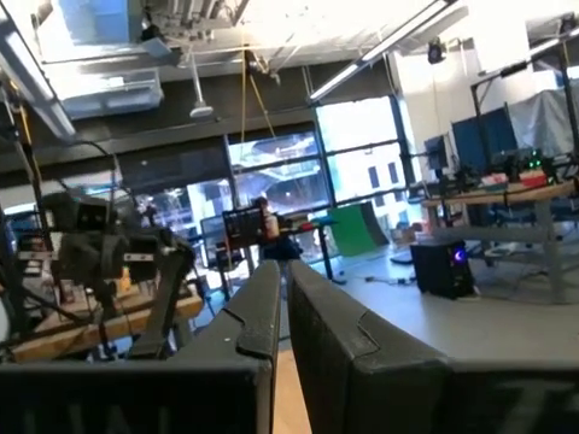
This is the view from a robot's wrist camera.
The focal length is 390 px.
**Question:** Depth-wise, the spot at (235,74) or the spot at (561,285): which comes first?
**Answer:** The spot at (561,285).

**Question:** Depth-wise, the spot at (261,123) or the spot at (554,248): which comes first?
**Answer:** The spot at (554,248).

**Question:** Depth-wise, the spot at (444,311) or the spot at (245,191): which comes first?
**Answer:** The spot at (444,311).

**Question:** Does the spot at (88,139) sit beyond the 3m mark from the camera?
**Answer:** Yes.

